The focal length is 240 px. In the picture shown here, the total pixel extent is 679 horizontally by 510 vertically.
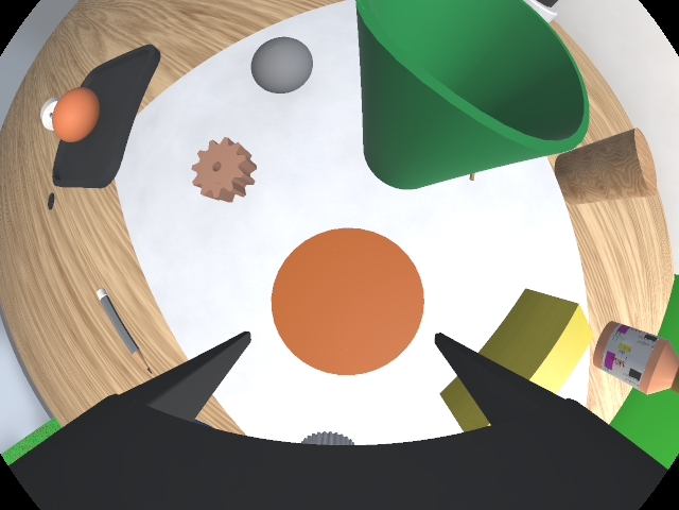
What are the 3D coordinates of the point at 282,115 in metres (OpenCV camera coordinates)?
(-0.038, -0.093, 0.142)

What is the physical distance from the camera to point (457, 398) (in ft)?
0.443

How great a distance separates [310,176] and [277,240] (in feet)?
0.145

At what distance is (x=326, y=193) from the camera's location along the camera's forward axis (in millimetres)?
145

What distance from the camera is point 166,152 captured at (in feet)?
0.468

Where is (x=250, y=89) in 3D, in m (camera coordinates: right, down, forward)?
(-0.064, -0.119, 0.140)

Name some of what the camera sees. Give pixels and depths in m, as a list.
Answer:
- coaster (347, 301): 0.145 m
- cylinder (590, 175): 0.107 m
- gear (227, 173): 0.124 m
- tray (107, 120): 0.136 m
- block (528, 350): 0.111 m
- cup (476, 72): 0.078 m

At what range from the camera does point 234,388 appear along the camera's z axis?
0.154 m

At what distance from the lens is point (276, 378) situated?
153mm

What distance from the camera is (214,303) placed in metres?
0.150

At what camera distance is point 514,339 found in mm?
129

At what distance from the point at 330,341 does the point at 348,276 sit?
4.3 cm

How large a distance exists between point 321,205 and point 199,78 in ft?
0.501

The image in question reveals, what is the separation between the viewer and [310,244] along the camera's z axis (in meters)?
0.143

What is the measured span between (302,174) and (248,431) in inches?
8.03
